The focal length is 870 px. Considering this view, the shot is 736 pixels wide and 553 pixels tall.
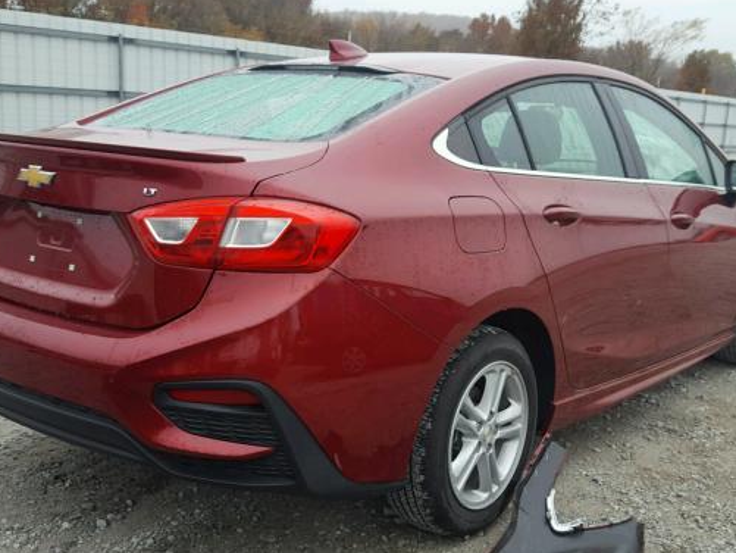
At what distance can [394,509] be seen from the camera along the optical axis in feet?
8.92

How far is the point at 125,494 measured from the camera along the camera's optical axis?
3.05 metres

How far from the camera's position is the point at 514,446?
2.93m

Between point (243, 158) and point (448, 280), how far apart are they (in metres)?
0.68

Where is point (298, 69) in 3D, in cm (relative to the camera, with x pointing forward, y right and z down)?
(334, -26, -79)

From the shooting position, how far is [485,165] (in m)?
2.79

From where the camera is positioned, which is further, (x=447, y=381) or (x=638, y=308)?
(x=638, y=308)

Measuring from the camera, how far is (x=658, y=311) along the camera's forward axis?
3610 millimetres

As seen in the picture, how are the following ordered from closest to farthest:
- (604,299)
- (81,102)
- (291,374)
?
1. (291,374)
2. (604,299)
3. (81,102)

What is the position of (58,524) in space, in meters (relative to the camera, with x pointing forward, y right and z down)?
(2.85, -1.00, 0.80)

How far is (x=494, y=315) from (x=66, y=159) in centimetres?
135

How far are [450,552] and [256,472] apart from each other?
798mm

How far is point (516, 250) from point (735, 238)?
2013 millimetres

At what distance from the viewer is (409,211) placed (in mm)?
2445

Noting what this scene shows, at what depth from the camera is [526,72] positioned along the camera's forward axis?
10.4ft

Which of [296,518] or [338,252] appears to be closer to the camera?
[338,252]

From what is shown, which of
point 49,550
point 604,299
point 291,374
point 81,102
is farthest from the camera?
point 81,102

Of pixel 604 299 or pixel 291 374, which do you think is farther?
pixel 604 299

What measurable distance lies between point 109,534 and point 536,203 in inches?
68.7

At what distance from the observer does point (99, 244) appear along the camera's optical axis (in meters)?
2.34

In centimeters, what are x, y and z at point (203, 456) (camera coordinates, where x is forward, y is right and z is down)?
(224, -42, 46)

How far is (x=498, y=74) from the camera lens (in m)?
3.03

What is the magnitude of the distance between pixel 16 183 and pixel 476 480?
1.68 m
